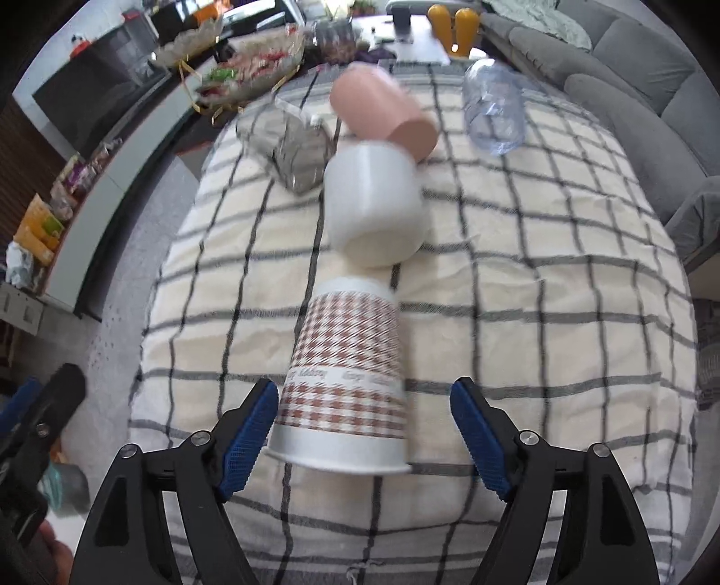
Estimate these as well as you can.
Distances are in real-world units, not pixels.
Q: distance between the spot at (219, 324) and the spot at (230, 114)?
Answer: 61.9 cm
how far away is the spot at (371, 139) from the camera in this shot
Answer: 20.3 cm
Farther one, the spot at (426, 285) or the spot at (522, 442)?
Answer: the spot at (426, 285)
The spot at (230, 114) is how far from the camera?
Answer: 50.1 cm
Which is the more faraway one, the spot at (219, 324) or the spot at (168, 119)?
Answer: the spot at (168, 119)
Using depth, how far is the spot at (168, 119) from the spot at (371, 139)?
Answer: 180.5 cm
